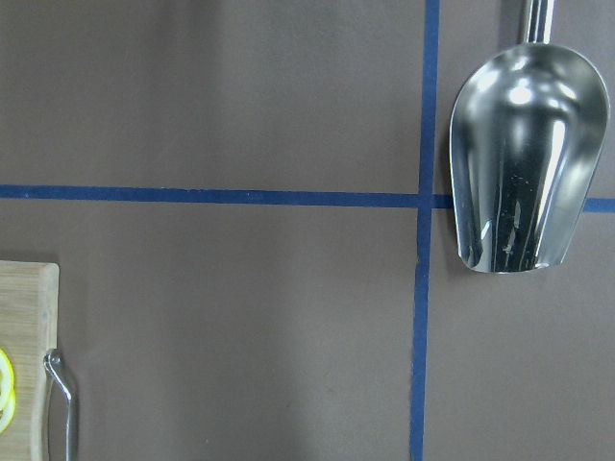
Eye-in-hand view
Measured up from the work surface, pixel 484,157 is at 0.026 m.
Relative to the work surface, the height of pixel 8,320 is 0.017 m.
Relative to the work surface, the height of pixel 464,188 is 0.021 m.
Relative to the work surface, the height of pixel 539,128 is 0.033 m.
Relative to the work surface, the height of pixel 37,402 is 0.015 m.
